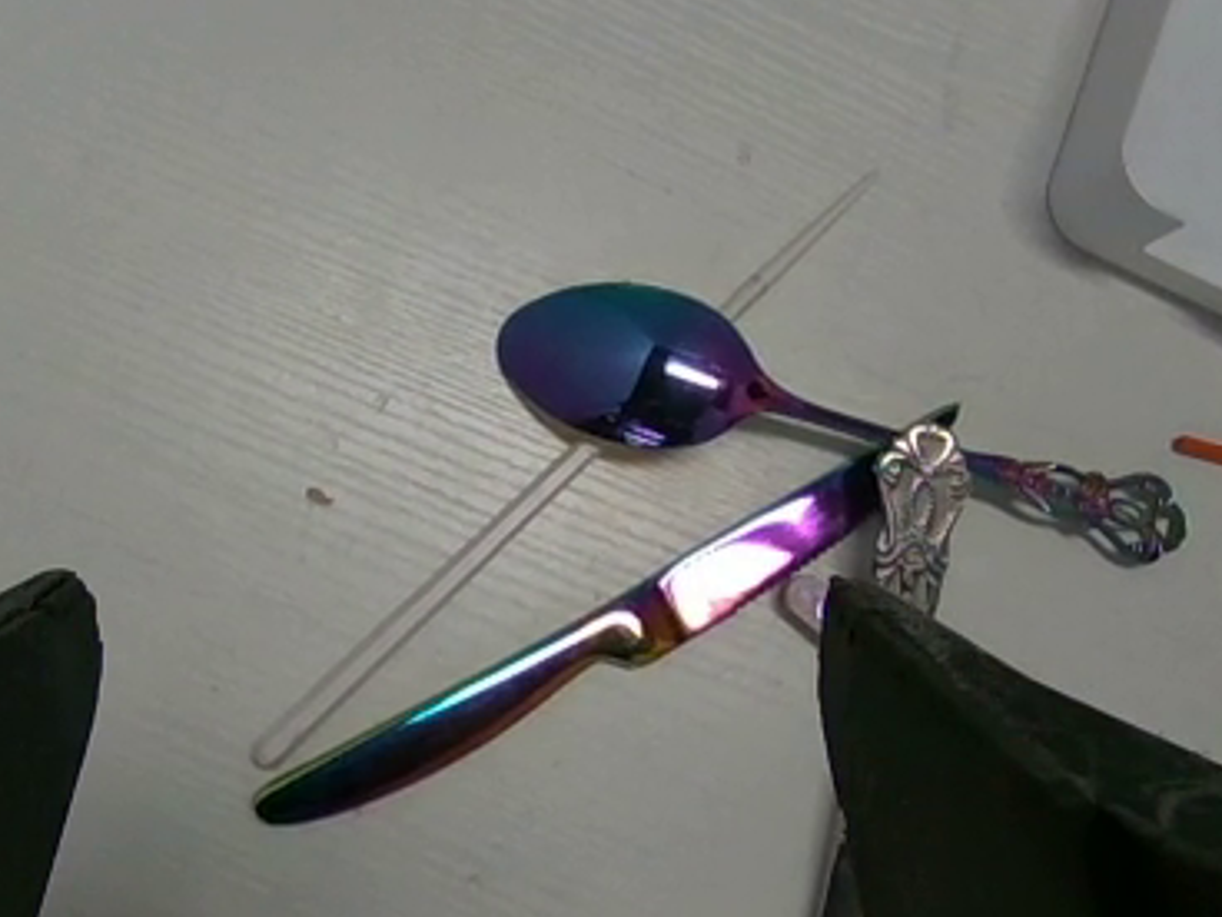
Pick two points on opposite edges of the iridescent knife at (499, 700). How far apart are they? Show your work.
Real size ≈ 18.1 cm
Endpoints: (282, 822), (879, 489)
Apparent size = √((879 - 282)² + (822 - 489)²) = 684 px
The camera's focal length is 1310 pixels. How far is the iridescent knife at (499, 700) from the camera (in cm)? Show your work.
Depth = focal length × real size / apparent size = 1310 × 18.1 / 684 = 34.7 cm
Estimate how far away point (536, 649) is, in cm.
33.8
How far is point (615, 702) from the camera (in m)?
0.341
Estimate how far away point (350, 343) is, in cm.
34.3
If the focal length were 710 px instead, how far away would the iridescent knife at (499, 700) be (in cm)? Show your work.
Depth = focal length × real size / apparent size = 710 × 18.1 / 684 = 18.8 cm
